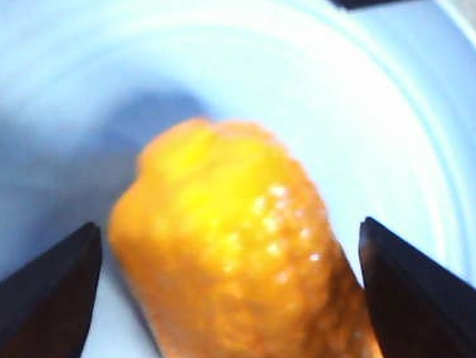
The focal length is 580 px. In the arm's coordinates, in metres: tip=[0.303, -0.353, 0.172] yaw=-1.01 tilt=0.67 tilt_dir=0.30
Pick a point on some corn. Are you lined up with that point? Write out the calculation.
Corn: pixel (248, 276)
Where the gripper would land if it went straight down: (236, 236)
Offset right in the picture ≈ 0.001 m
Offset up in the picture ≈ -0.009 m
Picture right, in the arm's axes = (cos(yaw), sin(yaw)) = (cos(-1.01), sin(-1.01)) = (0.532, -0.847)
Picture up, in the arm's axes = (-sin(yaw), cos(yaw)) = (0.847, 0.532)
Move = offset right × picture right + offset up × picture up = 0.001 × (0.532, -0.847) + (-0.009) × (0.847, 0.532) = (-0.007, -0.006) m
New position = tip + move = (0.303, -0.353) + (-0.007, -0.006) = (0.296, -0.359) m
Distance to move = √((-0.007)² + (-0.006)²) = 0.009 m
Lined up (within 0.02 m)? 0.009 < 0.02, so yes
